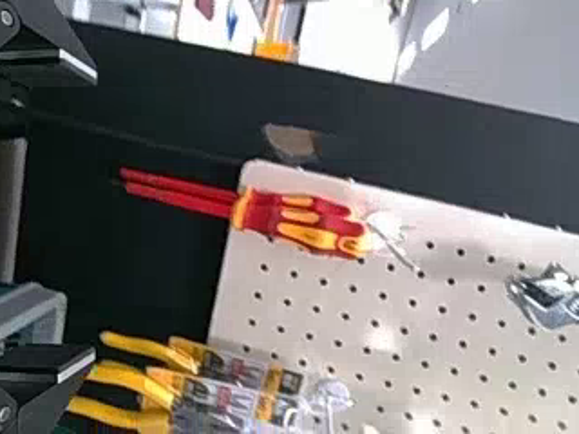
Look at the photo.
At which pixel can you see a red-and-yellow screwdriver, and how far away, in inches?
(303, 219), 11 in

